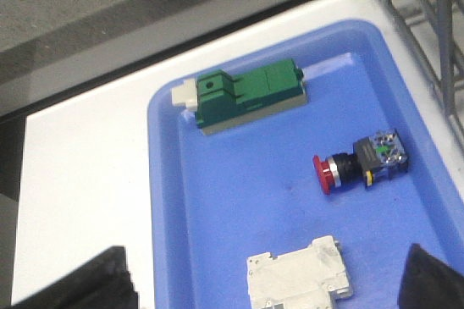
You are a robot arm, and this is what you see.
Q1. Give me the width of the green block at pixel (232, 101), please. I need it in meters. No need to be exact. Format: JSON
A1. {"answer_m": 0.05}

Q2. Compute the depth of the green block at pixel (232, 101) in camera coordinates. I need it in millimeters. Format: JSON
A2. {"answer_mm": 413}

